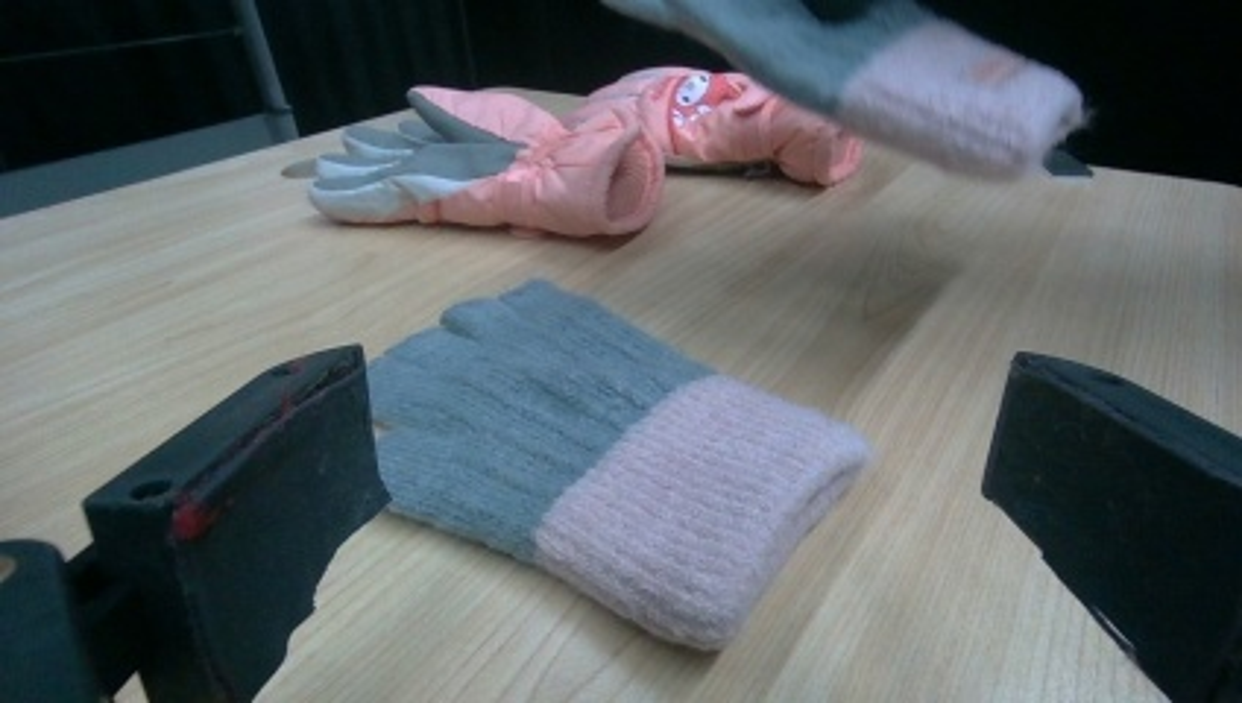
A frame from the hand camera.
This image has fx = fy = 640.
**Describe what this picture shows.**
A gripper's dark jaws are open around a grey knitted glove with a pink cuff on a wood-grain table, with a similar glove blurred in the air above and puffy pink gloves behind.

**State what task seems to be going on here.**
Picking up or sorting gloves

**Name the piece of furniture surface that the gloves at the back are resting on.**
A wooden table

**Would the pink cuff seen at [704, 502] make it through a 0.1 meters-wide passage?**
yes

